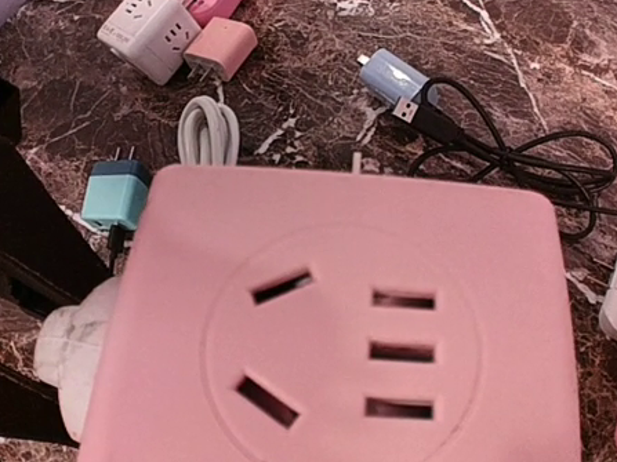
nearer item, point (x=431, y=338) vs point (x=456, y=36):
point (x=431, y=338)
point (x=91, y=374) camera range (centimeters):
6.5
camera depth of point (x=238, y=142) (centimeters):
30.4
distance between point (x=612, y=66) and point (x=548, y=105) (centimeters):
8.2
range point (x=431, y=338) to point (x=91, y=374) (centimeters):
5.0
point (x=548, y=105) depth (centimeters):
31.1
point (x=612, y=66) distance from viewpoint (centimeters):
31.6
